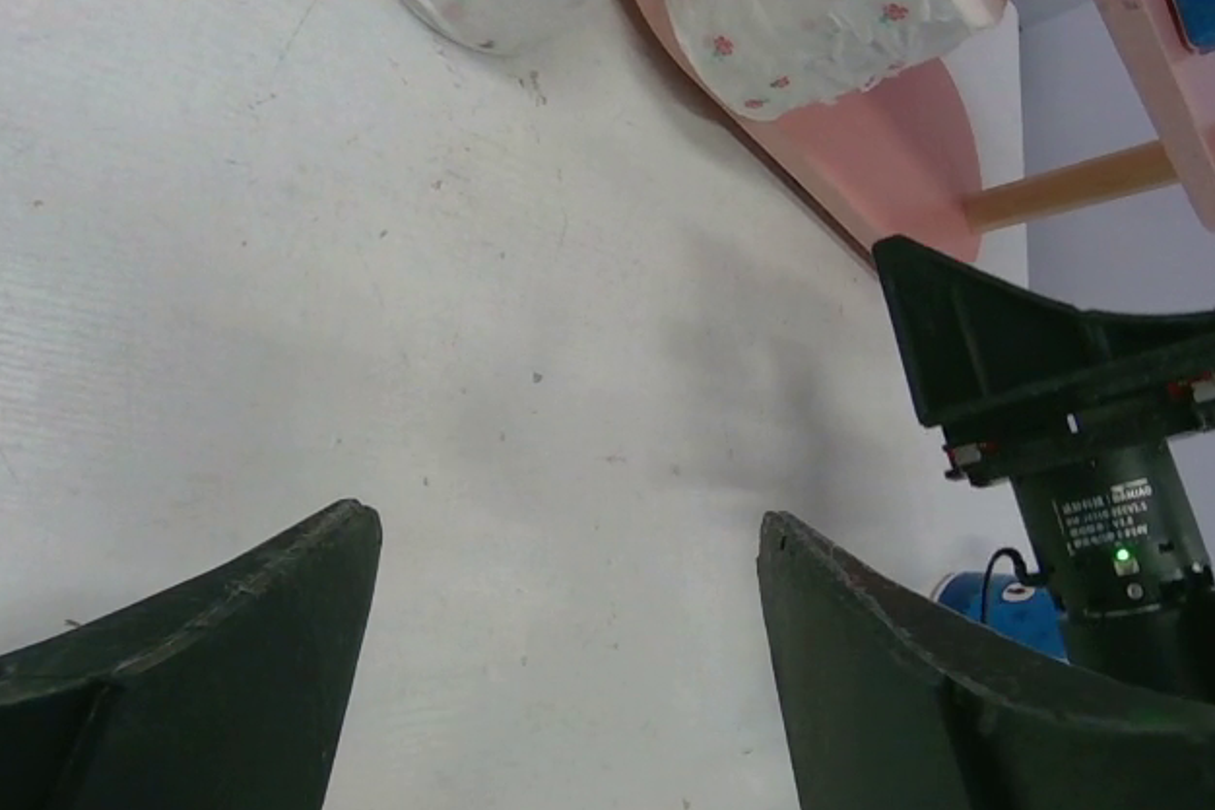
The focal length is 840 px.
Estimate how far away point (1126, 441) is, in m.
0.293
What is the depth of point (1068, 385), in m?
0.289
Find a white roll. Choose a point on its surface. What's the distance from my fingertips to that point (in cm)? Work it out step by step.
Where the fingertips would meet: at (564, 524), depth ≈ 14.9 cm
White roll: at (800, 24), depth ≈ 35.4 cm
Ahead = object depth - fingertip depth = 35.4 - 14.9 = 20.5 cm
Right of the fingertips ≈ 9.3 cm
Down from the fingertips ≈ -18.8 cm
Total distance = √(ahead² + right² + down²) = √(20.5² + 9.3² + (-18.8)²) = 29.3 cm
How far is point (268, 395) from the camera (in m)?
0.273
